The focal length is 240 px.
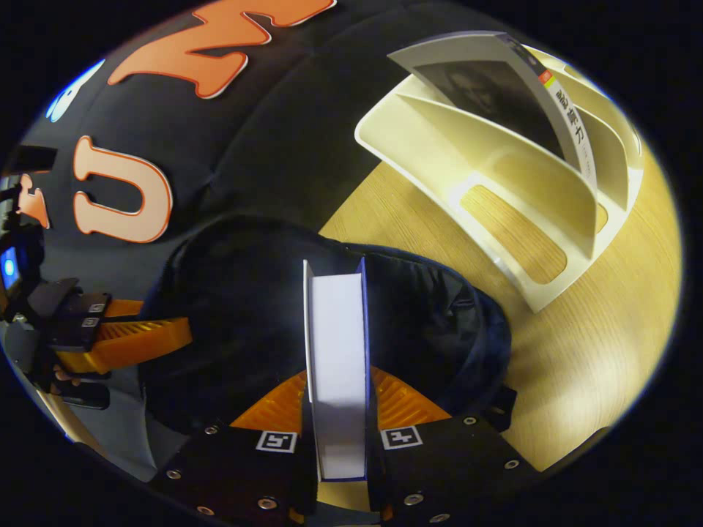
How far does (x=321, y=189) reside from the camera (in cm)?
45.3

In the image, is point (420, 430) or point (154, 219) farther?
point (154, 219)

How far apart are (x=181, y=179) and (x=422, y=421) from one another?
47.8cm

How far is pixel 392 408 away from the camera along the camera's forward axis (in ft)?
0.285

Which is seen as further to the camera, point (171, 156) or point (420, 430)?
point (171, 156)

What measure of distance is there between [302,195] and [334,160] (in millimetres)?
103

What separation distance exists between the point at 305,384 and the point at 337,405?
0.077 ft

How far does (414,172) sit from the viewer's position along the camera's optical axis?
0.281 metres

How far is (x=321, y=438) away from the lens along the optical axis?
0.094 m

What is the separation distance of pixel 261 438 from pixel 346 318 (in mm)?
83

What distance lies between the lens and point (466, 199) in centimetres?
30.8

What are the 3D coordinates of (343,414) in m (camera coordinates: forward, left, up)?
(0.102, 0.002, -0.092)

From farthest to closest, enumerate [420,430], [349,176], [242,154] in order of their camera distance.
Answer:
[349,176] → [242,154] → [420,430]

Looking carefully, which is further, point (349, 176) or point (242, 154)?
point (349, 176)

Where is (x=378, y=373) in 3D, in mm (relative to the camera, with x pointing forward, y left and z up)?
(127, -18, -75)

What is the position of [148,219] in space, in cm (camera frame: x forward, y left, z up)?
(33.8, 41.0, 10.7)

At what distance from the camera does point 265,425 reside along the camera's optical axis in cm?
7.0

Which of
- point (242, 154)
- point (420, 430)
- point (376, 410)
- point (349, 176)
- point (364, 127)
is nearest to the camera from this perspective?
point (420, 430)

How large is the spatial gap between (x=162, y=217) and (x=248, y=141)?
251mm

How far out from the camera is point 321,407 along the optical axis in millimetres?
103

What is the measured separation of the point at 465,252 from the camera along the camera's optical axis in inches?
11.76

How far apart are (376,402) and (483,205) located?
1.024 feet

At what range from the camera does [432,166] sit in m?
0.285
